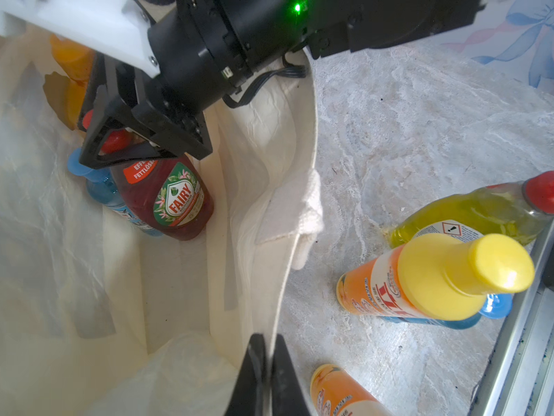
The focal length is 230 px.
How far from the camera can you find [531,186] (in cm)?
20.0

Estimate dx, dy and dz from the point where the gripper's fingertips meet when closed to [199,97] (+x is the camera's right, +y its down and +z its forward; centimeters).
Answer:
(-5.1, -12.5, 6.9)

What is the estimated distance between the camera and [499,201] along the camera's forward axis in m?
0.218

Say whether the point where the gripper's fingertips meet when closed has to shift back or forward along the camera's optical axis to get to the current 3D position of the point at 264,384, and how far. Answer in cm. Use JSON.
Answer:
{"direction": "back", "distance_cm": 2.2}

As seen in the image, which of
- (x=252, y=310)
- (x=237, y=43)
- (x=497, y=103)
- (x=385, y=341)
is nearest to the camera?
(x=252, y=310)

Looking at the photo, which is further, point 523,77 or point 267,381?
point 523,77

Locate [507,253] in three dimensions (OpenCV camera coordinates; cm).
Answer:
(11.6, 2.1, 12.2)

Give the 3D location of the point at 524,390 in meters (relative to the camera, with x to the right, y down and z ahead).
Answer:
(0.314, 0.216, 0.304)

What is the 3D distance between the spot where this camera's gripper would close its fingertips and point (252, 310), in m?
0.015

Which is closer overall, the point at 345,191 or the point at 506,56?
the point at 345,191

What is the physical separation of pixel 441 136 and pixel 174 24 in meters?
0.455

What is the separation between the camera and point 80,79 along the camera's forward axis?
0.204 m

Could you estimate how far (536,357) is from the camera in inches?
12.50

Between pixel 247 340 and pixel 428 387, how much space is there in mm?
316

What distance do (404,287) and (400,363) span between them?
213 mm

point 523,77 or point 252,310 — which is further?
point 523,77

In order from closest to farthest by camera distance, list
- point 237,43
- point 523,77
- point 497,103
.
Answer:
point 237,43 < point 497,103 < point 523,77

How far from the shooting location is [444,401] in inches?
11.71

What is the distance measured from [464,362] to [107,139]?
473mm

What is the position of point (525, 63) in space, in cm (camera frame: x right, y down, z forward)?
(50.1, -27.2, 49.6)

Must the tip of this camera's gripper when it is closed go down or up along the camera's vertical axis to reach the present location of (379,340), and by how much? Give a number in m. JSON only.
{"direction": "down", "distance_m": 0.116}

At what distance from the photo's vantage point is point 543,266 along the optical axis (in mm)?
354

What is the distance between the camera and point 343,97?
45.2 cm

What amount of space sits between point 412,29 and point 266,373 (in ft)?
0.523

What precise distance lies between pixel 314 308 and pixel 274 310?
26.3 cm

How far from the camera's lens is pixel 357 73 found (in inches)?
18.54

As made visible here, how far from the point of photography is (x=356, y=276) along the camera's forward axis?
0.860ft
